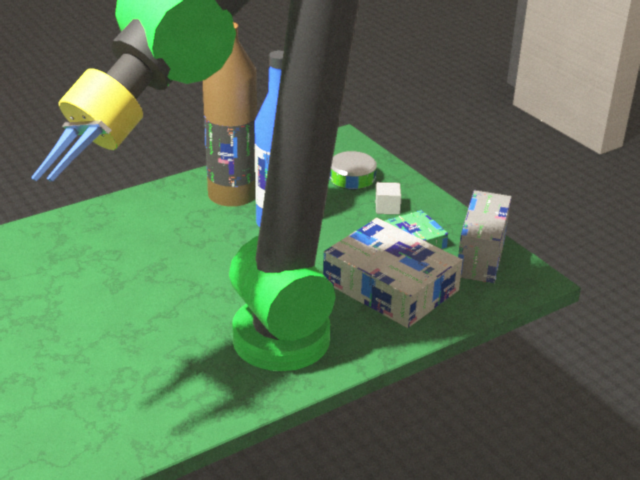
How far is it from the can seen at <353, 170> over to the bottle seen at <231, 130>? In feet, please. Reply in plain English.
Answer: Roughly 0.8 ft in a straight line.
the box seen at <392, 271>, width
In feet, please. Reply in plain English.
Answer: That'd be about 0.6 ft.
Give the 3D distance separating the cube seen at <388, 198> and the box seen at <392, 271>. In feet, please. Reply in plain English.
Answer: Roughly 0.8 ft in a straight line.
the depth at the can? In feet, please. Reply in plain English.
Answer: It's roughly 5.9 ft from the lens.
